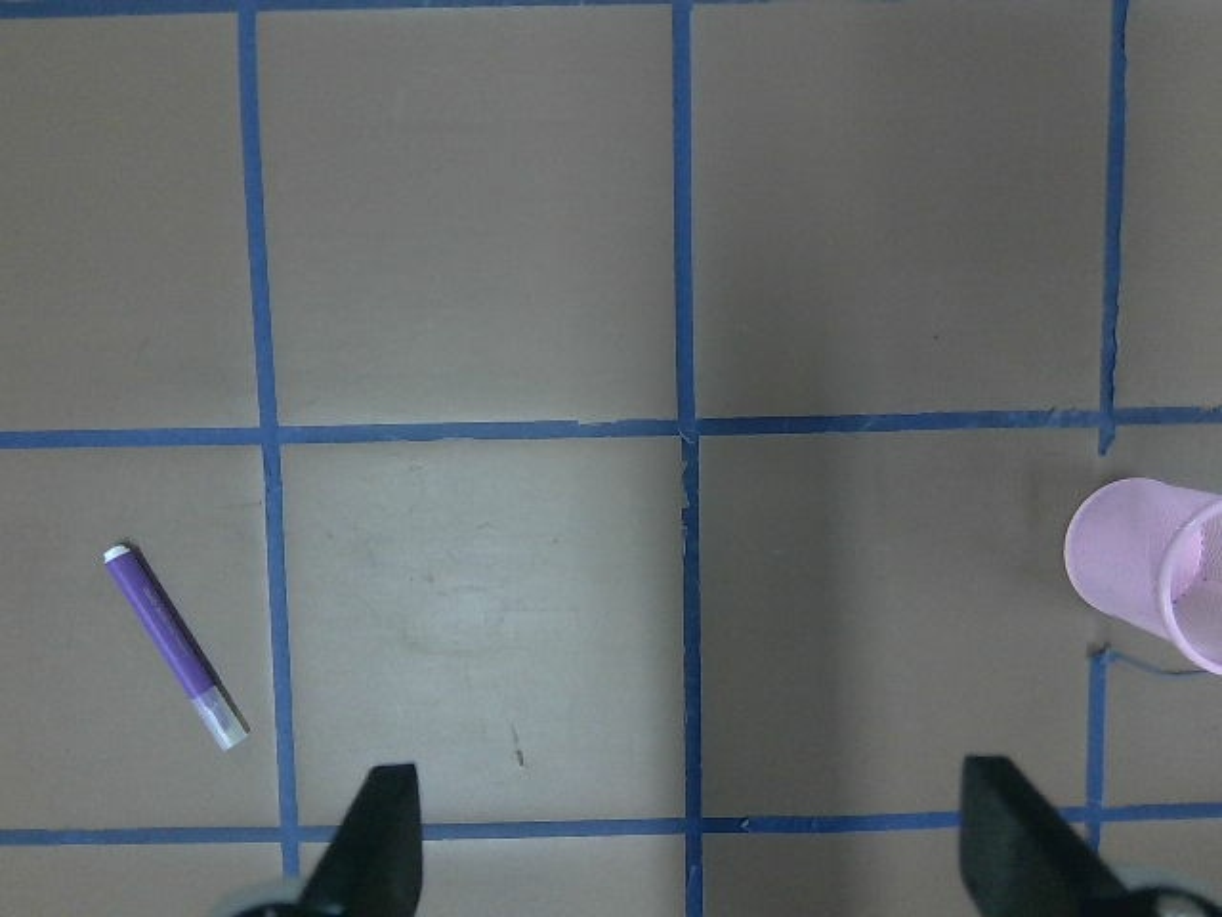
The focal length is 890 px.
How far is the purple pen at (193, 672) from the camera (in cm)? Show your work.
Physical span ~ 13.5 cm
Edge pixels: (115, 546), (238, 744)
Span in pixels = sqrt((238 - 115)**2 + (744 - 546)**2) = 233 px
Distance from the camera = focal length * physical span / span in pixels = 890 * 13.5 / 233 = 51.6 cm
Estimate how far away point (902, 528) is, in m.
0.515
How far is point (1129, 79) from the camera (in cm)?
49.2
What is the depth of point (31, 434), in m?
0.508
